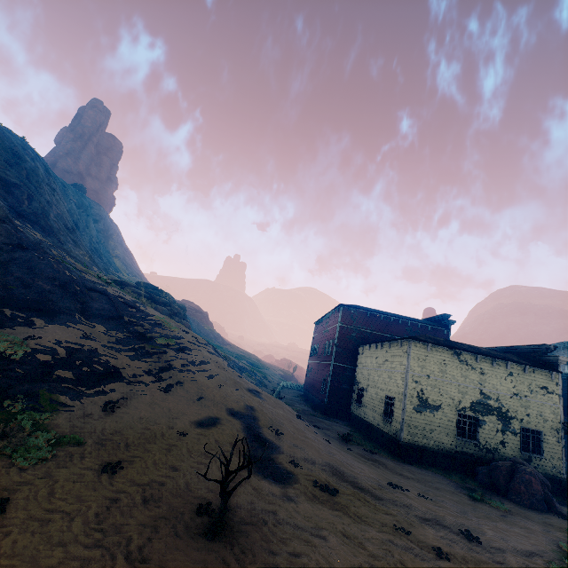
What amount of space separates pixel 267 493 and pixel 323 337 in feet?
93.6

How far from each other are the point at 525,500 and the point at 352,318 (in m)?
18.6

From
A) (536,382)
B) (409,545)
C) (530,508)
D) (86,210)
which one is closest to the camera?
(409,545)

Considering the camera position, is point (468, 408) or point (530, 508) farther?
point (468, 408)

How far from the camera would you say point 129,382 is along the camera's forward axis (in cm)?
1366

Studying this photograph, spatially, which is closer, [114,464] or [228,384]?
[114,464]

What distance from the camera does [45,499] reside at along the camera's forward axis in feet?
19.8

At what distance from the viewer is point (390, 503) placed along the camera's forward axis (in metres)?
9.77

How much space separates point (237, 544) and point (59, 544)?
3.22 m

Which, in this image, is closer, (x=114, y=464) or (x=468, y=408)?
(x=114, y=464)

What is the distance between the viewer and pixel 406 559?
6758 mm

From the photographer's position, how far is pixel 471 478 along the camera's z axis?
52.6ft

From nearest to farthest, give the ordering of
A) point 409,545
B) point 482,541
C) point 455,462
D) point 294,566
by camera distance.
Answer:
point 294,566 < point 409,545 < point 482,541 < point 455,462

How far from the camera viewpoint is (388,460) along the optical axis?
1599 cm

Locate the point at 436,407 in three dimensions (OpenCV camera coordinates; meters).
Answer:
(9.31, 7.57, 17.38)

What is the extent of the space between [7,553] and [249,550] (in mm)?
4096

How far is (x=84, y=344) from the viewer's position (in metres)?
14.2

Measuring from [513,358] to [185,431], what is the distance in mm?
20580

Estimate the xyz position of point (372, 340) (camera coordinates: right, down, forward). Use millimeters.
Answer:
(9246, 5900, 29734)

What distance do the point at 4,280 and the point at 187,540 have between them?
17344mm

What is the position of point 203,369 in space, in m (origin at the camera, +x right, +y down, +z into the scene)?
(-4.97, 5.30, 17.58)

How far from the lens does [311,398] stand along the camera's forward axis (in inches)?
1415

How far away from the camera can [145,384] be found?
1391 centimetres
